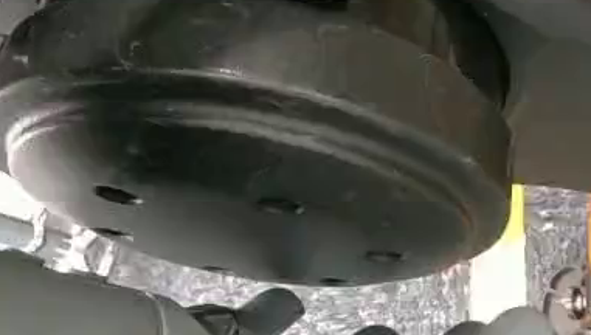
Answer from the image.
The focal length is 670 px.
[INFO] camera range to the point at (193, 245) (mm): 159
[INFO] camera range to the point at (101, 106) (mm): 117
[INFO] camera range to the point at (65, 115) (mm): 122
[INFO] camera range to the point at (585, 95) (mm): 158
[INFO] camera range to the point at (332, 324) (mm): 745
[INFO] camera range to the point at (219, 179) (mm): 125
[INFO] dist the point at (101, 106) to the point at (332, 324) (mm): 658
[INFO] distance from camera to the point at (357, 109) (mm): 111
